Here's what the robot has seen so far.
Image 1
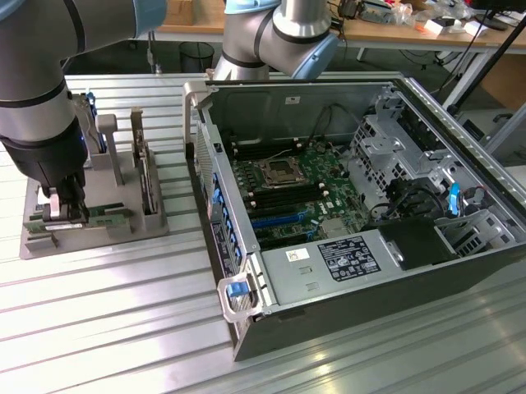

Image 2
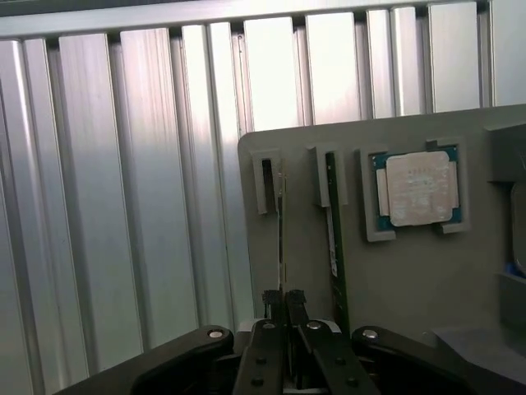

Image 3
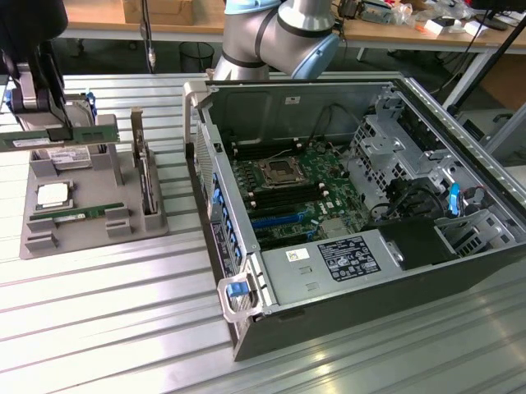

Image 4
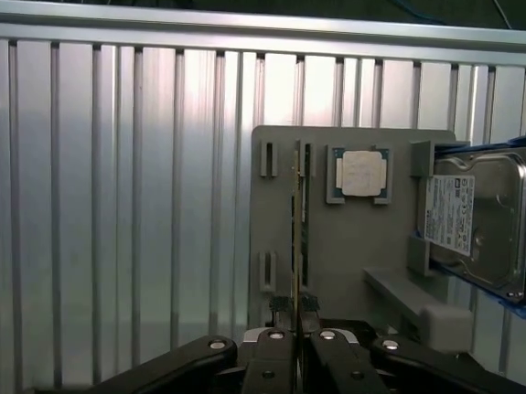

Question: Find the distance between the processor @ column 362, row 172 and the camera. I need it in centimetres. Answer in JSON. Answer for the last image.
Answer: {"estimate_cm": 34.5}

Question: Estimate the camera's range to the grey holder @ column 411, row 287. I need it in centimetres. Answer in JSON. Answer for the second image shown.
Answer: {"estimate_cm": 21.0}

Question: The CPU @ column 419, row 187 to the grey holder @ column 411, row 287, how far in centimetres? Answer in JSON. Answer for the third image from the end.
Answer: {"estimate_cm": 6.7}

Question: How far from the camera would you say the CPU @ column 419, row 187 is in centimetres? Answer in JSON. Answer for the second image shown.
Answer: {"estimate_cm": 19.2}

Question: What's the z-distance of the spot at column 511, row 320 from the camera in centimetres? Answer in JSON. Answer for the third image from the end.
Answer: {"estimate_cm": 20.5}

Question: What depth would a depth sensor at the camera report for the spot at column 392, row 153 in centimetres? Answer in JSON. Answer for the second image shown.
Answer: {"estimate_cm": 20.2}

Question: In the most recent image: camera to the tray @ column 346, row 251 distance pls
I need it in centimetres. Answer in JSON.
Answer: {"estimate_cm": 36.3}

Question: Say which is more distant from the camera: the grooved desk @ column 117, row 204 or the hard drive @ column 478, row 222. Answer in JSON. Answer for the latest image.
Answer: {"estimate": "grooved desk"}

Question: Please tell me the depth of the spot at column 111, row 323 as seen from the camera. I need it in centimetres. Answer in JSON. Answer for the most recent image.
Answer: {"estimate_cm": 37.0}

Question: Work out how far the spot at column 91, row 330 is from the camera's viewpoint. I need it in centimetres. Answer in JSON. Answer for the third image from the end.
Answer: {"estimate_cm": 22.0}

